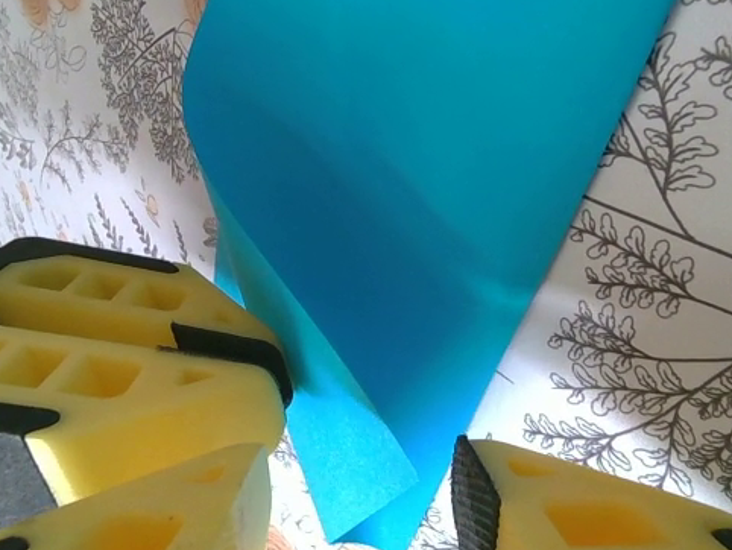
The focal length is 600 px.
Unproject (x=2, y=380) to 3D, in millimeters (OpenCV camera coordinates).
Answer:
(-58, 17, 95)

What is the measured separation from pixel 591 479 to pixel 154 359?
0.237 ft

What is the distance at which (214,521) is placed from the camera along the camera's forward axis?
0.07 m

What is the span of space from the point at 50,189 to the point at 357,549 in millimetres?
232

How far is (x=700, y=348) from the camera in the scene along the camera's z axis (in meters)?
0.09

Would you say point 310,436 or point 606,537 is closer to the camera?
point 606,537

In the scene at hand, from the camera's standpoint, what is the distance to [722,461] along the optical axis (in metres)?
0.09

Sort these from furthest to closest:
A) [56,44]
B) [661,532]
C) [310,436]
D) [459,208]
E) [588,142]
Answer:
[56,44]
[310,436]
[459,208]
[588,142]
[661,532]

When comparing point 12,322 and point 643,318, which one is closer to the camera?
point 643,318

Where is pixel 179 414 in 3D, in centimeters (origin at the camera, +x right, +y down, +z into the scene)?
(-2.9, 2.2, 9.5)

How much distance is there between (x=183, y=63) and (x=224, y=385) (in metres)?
0.10

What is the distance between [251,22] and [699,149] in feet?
0.32

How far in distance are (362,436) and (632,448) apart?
50mm

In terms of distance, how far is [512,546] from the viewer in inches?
2.62

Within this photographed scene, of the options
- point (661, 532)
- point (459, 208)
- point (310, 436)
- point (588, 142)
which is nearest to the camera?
point (661, 532)

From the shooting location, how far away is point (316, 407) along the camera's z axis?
0.411 ft

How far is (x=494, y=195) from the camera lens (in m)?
0.10

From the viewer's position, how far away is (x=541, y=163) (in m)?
0.09

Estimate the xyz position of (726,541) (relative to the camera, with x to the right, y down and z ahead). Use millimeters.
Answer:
(37, 27, 62)

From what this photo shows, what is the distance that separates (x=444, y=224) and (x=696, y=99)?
0.05 metres

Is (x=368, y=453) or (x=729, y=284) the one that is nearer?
(x=729, y=284)

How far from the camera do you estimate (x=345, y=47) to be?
11.5 cm

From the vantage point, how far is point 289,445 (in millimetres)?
188
